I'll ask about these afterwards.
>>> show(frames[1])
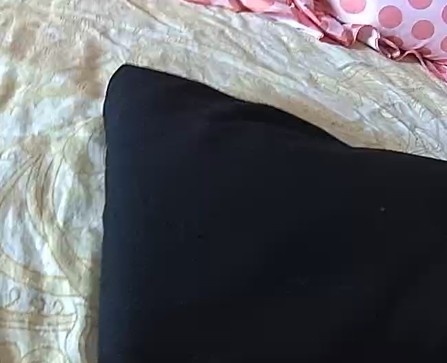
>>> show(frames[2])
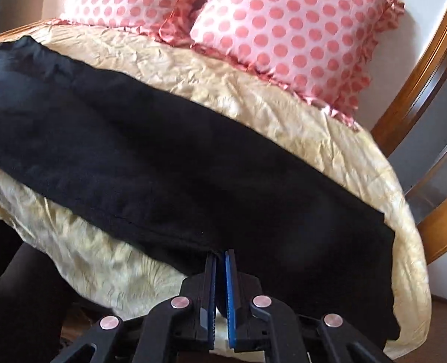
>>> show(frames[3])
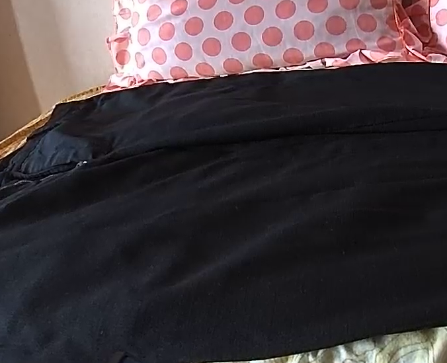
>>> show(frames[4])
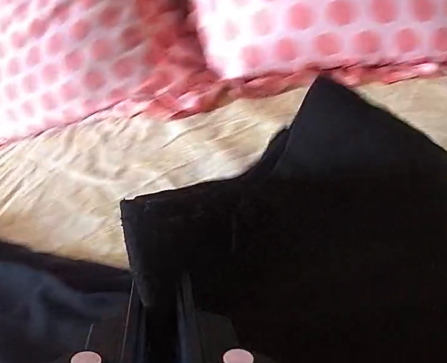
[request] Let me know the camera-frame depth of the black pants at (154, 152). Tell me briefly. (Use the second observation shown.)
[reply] Estimated at 172 mm.
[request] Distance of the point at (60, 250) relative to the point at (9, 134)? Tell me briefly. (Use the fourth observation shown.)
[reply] Estimated: 360 mm.
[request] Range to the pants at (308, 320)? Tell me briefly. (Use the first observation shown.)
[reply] Roughly 133 mm.
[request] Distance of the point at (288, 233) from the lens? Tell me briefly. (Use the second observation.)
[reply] Around 166 mm.
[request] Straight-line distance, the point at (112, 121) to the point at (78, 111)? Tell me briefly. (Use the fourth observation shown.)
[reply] Approximately 63 mm.
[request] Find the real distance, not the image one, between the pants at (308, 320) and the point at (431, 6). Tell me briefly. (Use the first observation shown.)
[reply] approx 428 mm
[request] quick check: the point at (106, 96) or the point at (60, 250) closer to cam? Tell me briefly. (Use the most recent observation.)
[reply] The point at (60, 250) is closer.
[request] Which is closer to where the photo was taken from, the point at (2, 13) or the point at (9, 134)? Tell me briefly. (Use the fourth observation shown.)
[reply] It's the point at (2, 13).
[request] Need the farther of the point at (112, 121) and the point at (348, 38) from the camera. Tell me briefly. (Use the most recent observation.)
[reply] The farther one is the point at (112, 121).
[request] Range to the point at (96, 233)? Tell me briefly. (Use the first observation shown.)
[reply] That's 161 mm.
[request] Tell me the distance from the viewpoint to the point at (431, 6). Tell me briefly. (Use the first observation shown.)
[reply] Around 410 mm.
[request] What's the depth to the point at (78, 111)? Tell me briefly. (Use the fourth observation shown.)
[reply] 502 mm from the camera.
